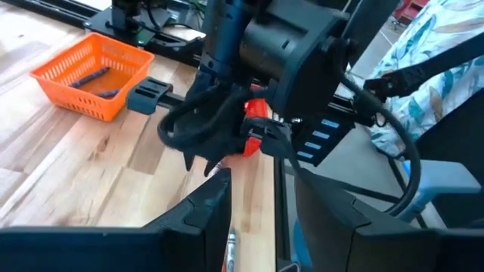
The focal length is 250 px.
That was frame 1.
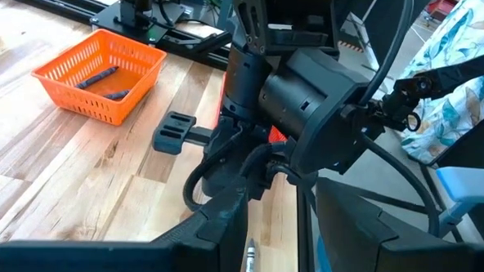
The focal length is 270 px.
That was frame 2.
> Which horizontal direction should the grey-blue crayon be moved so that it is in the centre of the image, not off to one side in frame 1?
right
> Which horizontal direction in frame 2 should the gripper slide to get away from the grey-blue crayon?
right
